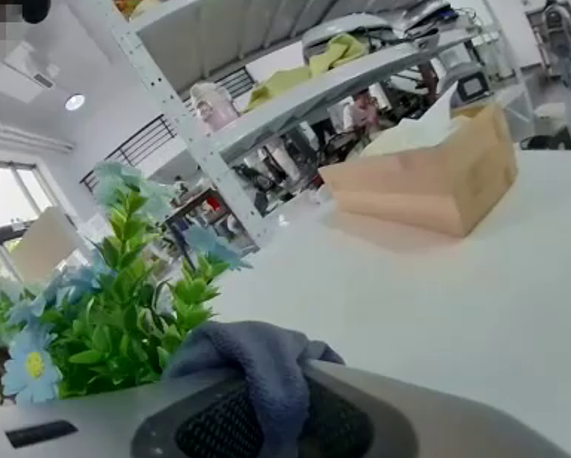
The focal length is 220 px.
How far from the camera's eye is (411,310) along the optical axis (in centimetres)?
14.4

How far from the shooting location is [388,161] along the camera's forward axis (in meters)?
0.204

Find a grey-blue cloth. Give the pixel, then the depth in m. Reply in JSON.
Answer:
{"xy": [269, 381], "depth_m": 0.076}

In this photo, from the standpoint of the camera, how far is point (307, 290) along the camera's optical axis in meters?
0.245

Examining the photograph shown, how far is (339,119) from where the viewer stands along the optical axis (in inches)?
160.68

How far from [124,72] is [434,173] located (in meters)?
7.946

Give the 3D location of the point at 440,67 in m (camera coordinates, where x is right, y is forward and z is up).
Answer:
(1.246, 1.432, 1.330)

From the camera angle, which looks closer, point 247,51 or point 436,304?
point 436,304

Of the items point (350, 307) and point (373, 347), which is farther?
point (350, 307)

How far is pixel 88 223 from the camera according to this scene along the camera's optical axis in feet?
12.654

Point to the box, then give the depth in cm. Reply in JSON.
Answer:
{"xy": [428, 182], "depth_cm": 17.2}

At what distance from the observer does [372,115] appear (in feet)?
6.439

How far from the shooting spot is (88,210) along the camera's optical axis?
5.146m

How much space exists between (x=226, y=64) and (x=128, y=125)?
6451mm

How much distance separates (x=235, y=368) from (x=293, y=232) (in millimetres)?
368

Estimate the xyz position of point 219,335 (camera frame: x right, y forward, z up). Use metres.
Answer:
(-0.029, 0.089, -0.046)

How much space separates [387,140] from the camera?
238 millimetres

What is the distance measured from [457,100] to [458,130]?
1.539 meters

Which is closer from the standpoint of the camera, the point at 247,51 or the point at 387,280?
the point at 387,280

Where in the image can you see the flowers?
(101, 310)
